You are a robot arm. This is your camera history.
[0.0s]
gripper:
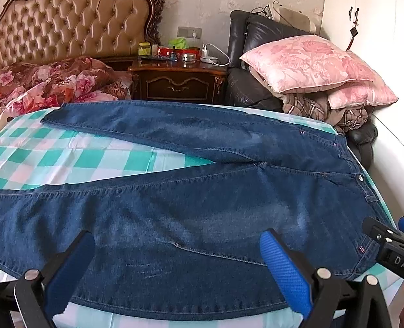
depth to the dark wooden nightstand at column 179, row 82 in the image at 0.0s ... 108.3 centimeters
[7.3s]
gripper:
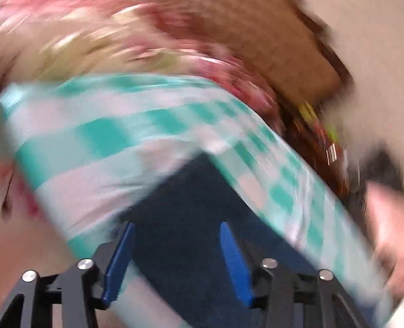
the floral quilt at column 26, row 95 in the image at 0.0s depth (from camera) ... 61.7 centimeters
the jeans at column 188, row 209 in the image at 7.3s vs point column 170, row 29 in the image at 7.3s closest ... the jeans at column 188, row 209 in the image at 7.3s
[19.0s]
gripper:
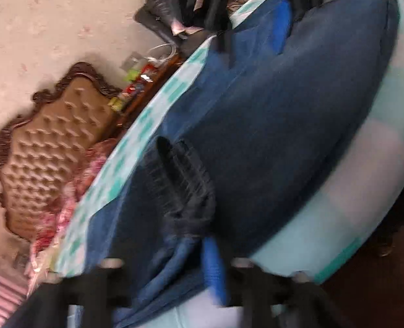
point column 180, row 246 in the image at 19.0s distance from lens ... 10.6 centimeters
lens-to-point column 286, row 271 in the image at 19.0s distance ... 8.2 centimeters
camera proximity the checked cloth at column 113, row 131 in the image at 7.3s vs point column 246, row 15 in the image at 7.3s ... the checked cloth at column 113, row 131 in the image at 7.3s
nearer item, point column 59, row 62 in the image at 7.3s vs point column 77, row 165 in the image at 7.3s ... point column 77, row 165 in the image at 7.3s
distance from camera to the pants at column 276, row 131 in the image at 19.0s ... 12.6 centimeters
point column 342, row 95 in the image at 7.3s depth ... 114.0 centimeters
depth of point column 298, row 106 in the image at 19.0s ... 12.1 centimeters
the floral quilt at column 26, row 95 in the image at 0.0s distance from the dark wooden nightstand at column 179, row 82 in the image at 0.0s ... 82.3 centimeters
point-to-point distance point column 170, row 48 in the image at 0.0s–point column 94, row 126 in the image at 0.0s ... 97.3 centimeters
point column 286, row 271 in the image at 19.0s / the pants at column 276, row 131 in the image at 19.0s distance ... 8.5 centimeters
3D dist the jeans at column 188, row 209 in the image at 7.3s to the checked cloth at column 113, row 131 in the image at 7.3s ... 13.4 centimeters
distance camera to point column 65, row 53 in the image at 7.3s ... 29.4 centimeters
